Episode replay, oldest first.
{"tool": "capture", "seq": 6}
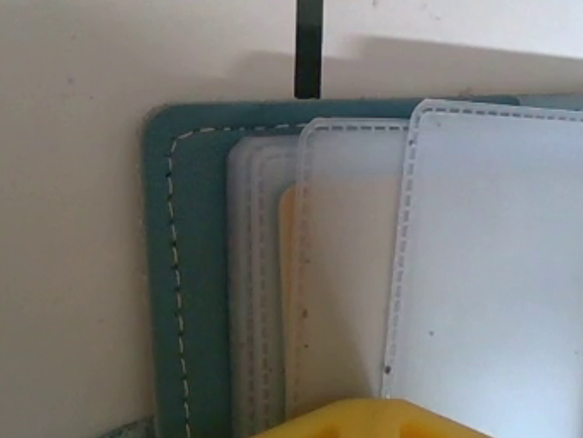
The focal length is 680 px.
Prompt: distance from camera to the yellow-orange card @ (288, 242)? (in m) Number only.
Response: 0.088

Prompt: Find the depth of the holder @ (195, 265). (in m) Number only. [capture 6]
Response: 0.089

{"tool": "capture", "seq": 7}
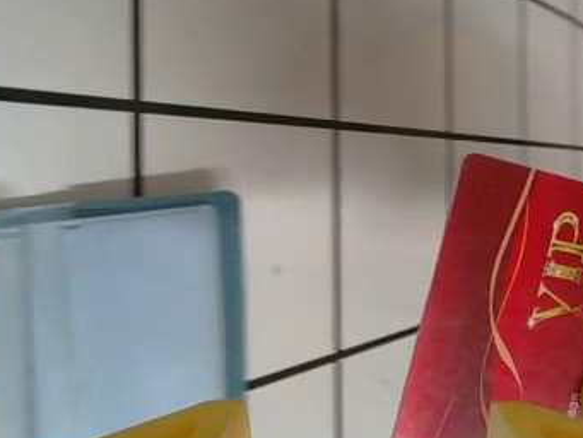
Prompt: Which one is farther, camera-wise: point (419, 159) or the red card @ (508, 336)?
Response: point (419, 159)

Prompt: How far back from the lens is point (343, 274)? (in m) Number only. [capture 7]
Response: 0.296

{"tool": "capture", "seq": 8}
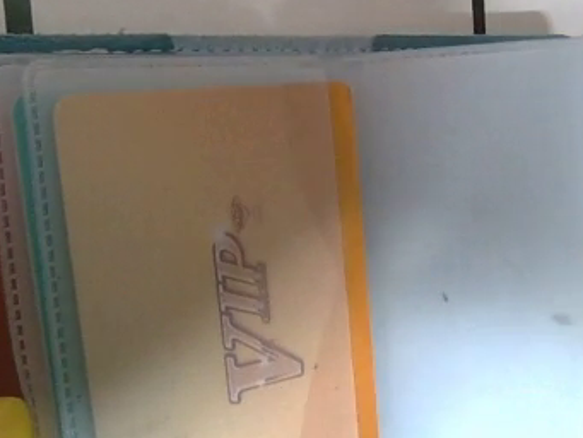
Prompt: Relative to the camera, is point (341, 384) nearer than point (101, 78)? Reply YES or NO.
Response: NO.

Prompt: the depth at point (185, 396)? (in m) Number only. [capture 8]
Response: 0.107

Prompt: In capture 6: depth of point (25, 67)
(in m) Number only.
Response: 0.081

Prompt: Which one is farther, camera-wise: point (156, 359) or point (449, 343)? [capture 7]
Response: point (156, 359)

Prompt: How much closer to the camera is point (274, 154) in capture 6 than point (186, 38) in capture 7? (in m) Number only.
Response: 0.145

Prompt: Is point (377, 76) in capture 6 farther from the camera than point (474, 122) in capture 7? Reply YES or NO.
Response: NO.

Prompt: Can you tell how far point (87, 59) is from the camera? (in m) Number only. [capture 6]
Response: 0.084

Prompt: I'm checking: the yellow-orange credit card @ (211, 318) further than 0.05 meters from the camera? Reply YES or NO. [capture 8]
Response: YES.

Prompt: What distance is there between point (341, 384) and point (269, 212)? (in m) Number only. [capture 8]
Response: 0.035

